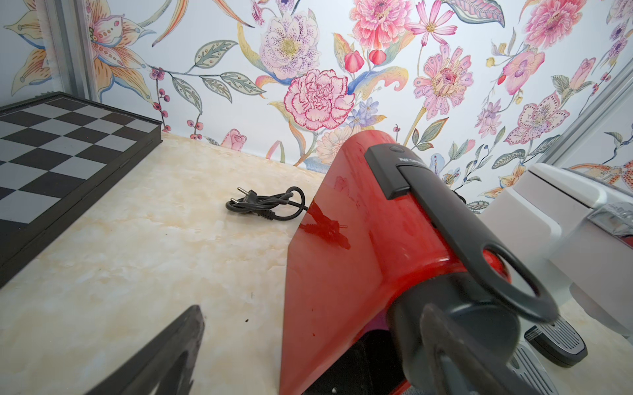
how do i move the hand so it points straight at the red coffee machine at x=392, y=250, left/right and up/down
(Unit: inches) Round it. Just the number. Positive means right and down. (2, 0)
